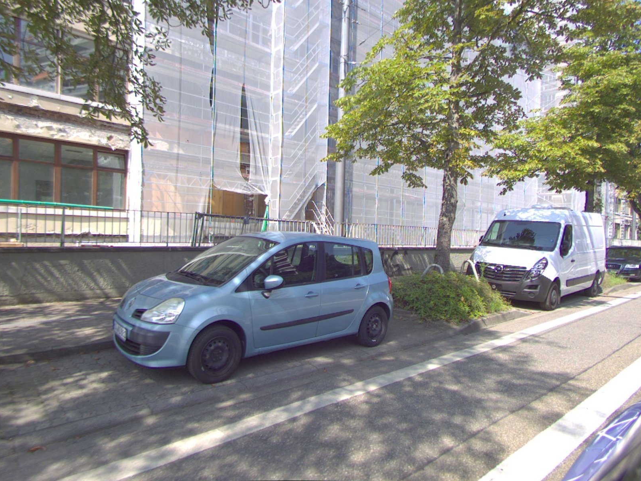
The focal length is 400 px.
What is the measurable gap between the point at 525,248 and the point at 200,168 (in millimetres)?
12556

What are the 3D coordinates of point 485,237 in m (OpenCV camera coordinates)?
(4.53, -0.07, 11.36)

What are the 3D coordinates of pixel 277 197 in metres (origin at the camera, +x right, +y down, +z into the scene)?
(-2.37, -2.26, 21.73)

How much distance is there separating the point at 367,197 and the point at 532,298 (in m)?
15.1

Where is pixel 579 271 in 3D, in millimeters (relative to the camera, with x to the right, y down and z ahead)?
(6665, 754, 10828)

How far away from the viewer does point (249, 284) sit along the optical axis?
4442 mm

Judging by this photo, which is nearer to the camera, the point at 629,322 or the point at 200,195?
the point at 629,322

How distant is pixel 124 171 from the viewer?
53.4 feet

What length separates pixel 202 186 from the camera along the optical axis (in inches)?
738

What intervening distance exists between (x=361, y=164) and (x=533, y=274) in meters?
17.6

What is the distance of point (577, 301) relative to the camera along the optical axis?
11307 millimetres

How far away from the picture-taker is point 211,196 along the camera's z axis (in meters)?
17.1

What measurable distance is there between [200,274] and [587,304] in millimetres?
10184

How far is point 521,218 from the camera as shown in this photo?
10.9 metres

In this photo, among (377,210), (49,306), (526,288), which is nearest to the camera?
(49,306)

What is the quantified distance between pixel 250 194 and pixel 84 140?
7.97 m

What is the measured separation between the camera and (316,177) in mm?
20871

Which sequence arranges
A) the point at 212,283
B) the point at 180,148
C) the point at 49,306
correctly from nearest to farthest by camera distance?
the point at 212,283 < the point at 49,306 < the point at 180,148

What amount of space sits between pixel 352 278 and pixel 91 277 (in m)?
5.19

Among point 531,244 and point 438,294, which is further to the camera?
point 531,244

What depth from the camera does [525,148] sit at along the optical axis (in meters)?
15.2

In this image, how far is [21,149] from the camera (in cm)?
1547

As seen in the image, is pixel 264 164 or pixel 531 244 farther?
pixel 264 164
